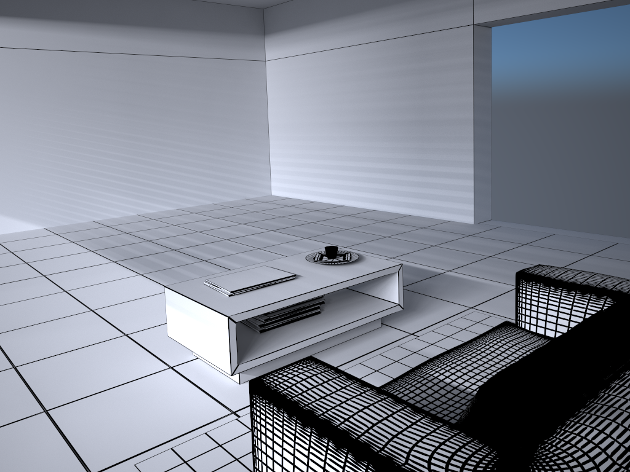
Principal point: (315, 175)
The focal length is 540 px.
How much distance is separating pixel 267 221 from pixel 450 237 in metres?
2.31

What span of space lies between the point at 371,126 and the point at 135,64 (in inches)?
132

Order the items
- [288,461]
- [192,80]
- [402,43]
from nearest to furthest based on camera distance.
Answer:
1. [288,461]
2. [402,43]
3. [192,80]

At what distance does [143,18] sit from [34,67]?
5.29 ft

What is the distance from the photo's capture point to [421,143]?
662 cm

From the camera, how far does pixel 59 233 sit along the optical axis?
648 centimetres

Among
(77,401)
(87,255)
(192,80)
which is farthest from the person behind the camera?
(192,80)

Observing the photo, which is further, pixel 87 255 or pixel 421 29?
pixel 421 29

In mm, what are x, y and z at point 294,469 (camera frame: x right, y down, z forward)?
(-52, 741, 1368)

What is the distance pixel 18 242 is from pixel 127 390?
13.8ft

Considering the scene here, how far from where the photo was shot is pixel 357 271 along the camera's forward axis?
307 cm

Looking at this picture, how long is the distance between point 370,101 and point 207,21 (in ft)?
9.42

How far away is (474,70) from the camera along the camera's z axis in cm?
599

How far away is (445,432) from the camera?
1219 millimetres

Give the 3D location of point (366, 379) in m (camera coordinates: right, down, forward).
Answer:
(0.25, 0.98, 2.61)

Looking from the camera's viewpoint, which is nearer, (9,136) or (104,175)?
(9,136)

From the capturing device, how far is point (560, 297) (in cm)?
227

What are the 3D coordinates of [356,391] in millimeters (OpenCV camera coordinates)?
(108, 564, 1414)

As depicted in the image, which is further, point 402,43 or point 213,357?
point 402,43

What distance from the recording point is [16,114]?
656cm

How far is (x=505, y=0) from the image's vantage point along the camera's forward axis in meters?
5.62

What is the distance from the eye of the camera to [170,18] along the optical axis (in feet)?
25.5

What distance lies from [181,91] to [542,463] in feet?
24.5
